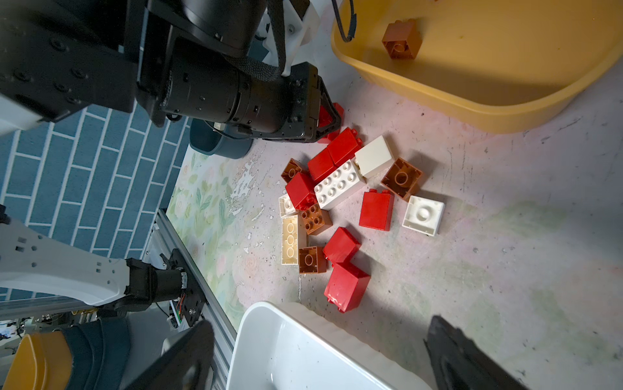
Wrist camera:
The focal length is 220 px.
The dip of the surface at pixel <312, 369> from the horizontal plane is 1°.
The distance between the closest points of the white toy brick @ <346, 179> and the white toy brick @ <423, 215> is 58 mm.
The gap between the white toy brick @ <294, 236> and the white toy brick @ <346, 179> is 35 mm.
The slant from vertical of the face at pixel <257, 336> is 14°.
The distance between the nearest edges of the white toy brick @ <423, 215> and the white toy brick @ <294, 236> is 134 mm.
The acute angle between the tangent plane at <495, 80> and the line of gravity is 89°.
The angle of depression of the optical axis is 50°.
